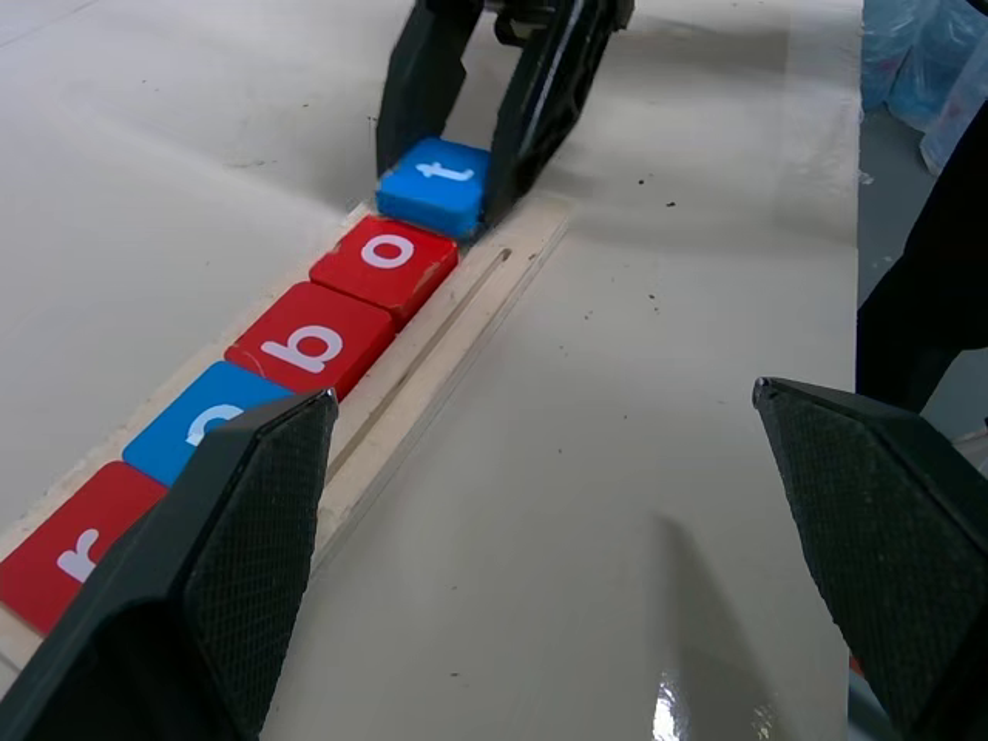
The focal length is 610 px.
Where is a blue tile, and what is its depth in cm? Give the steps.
Location: (227, 389)
Opposite edges: (134, 467), (255, 377)
Size in the image = sqrt((255 - 134)^2 + (467 - 377)^2) = 151 px
Actual size ≈ 3.0 cm
Distance = focal length * actual size / size in the image = 610 * 3.0 / 151 = 12.1 cm
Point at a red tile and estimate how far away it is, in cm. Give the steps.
Location: (320, 338)
Opposite edges: (262, 316), (371, 365)
Size in the image = sqrt((371 - 262)^2 + (365 - 316)^2) = 120 px
Actual size ≈ 2.9 cm
Distance = focal length * actual size / size in the image = 610 * 2.9 / 120 = 14.7 cm
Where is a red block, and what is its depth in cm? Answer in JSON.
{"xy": [42, 575], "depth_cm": 10.7}
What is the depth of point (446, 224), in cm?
16.6
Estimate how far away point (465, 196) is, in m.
0.166
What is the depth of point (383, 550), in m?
0.124
